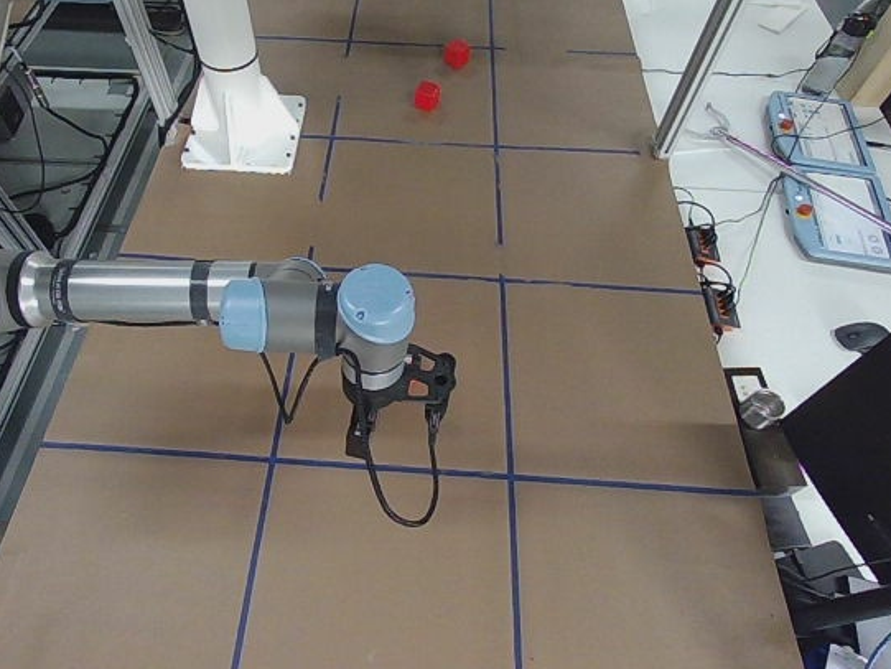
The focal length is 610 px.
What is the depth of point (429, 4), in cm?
183.8
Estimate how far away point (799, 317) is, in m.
1.310
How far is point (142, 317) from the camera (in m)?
0.735
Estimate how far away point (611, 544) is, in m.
0.947
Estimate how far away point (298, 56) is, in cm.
166.6
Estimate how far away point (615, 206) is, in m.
1.356
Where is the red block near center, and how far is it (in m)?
(427, 94), 1.518 m
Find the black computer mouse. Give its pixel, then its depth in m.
(858, 336), 1.257 m
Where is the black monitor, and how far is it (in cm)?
(855, 440), 85.8 cm
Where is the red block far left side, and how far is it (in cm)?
(457, 51), 162.0 cm
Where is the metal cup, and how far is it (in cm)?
(760, 409), 108.6 cm
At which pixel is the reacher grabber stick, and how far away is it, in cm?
(722, 130), 164.5 cm
